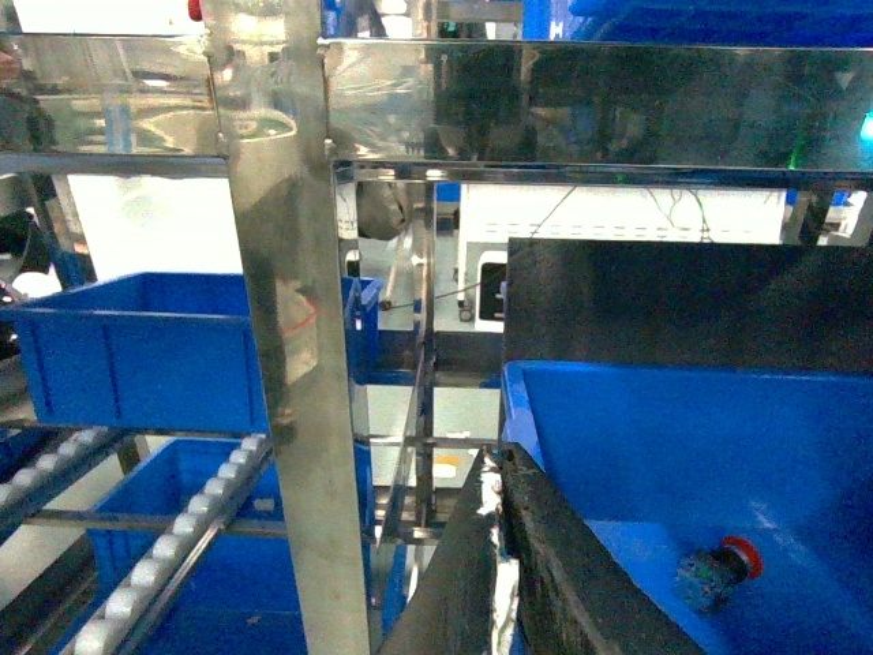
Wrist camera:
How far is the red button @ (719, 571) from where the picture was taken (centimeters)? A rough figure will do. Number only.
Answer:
46
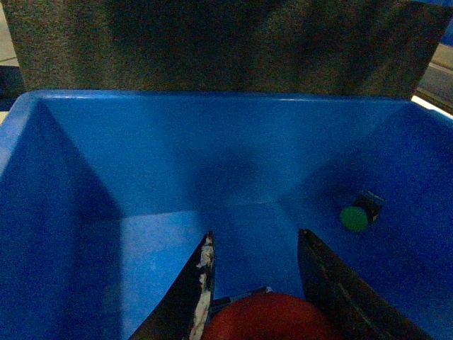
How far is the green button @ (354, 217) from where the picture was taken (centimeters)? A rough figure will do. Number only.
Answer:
40
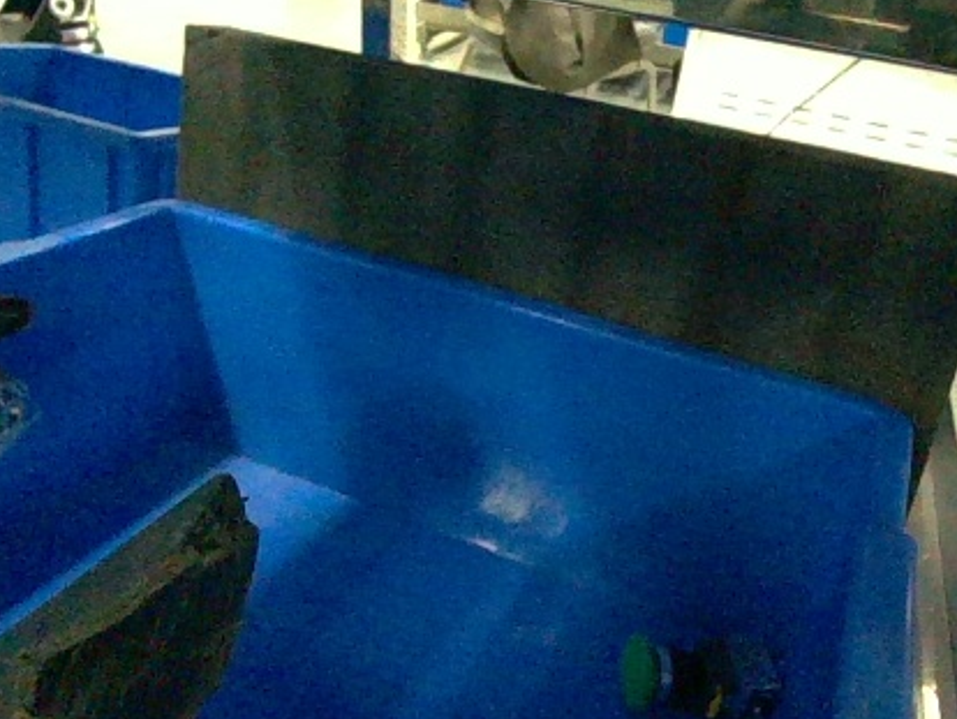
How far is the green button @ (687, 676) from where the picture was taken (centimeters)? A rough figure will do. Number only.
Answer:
47
